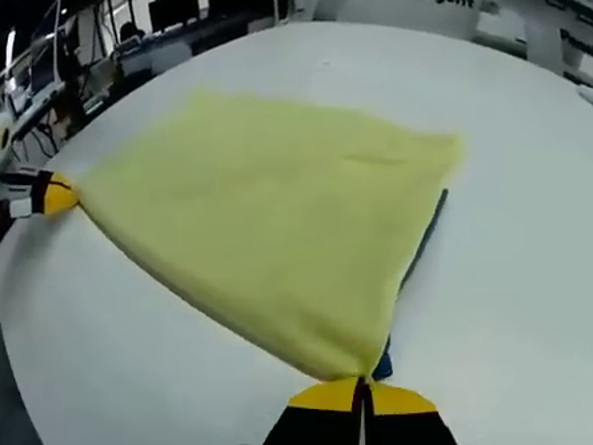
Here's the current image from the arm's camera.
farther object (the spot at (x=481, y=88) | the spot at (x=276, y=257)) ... the spot at (x=481, y=88)
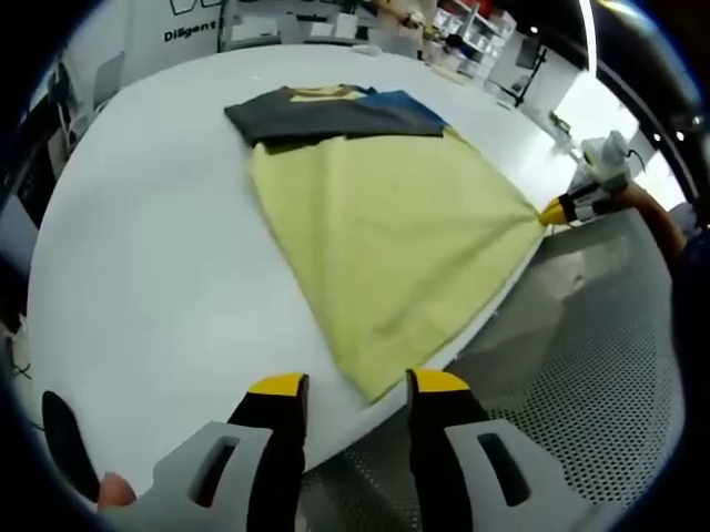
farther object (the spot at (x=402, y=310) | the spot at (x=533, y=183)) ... the spot at (x=533, y=183)
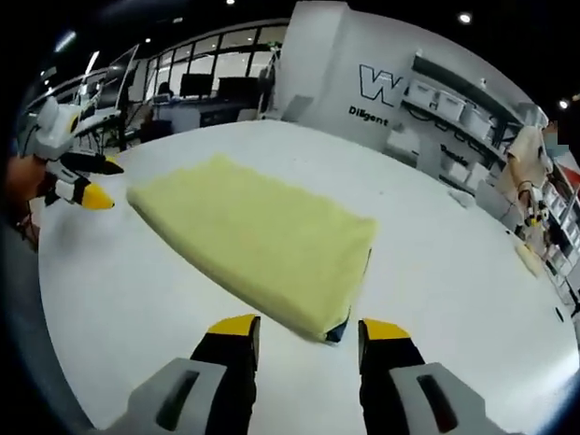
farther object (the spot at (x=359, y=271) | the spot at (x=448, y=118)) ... the spot at (x=448, y=118)
